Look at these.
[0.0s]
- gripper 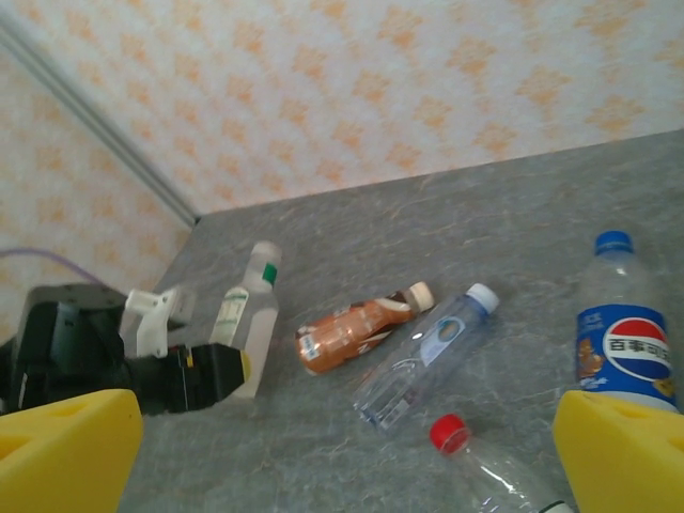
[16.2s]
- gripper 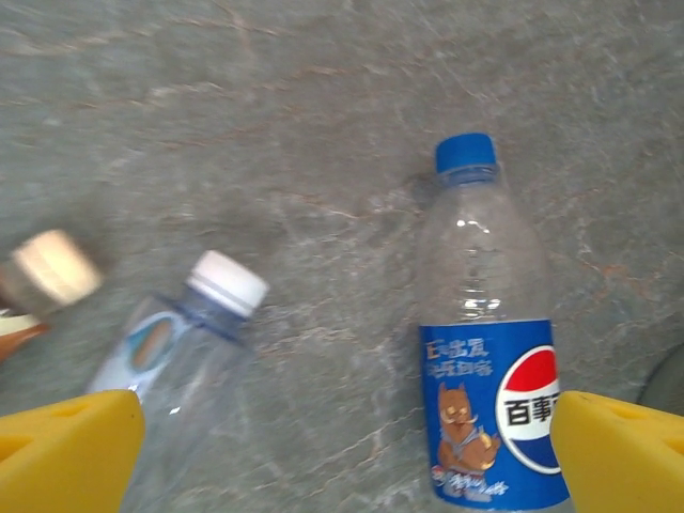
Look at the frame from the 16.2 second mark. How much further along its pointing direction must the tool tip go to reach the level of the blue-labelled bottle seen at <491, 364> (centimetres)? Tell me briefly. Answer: 7.1 cm in the pointing direction.
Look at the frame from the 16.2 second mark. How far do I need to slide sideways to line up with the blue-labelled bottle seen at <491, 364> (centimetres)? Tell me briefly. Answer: Close to 6.2 cm right.
